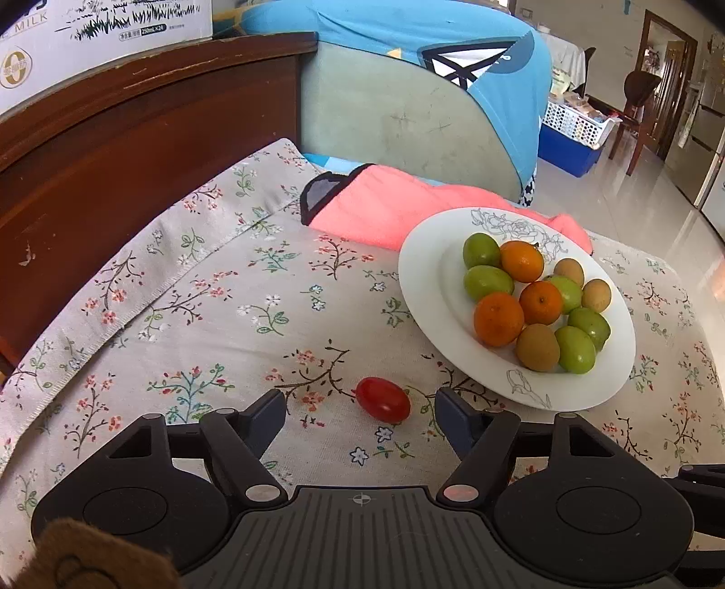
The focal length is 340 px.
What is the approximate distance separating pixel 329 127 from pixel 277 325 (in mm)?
334

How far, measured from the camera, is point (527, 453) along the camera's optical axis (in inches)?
3.36

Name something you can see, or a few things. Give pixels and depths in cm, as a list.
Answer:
- plate (422, 290): 22.6 cm

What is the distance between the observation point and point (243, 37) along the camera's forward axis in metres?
0.227

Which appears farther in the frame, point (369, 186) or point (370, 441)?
point (369, 186)

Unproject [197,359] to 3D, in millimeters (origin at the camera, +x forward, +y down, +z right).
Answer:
(196, 29, -105)

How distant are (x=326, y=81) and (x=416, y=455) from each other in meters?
0.441

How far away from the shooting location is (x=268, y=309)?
226mm

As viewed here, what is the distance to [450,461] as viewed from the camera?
0.535 feet

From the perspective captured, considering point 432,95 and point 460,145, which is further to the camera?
point 460,145

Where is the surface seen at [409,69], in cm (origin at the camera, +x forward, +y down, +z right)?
(32.4, -29.1, 5.5)

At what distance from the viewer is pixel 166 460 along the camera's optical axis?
6.5 cm

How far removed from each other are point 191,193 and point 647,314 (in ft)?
1.512

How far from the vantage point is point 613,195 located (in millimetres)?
1352

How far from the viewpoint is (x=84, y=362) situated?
0.173 metres

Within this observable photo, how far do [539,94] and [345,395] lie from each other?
1.265 ft

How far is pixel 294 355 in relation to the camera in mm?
203
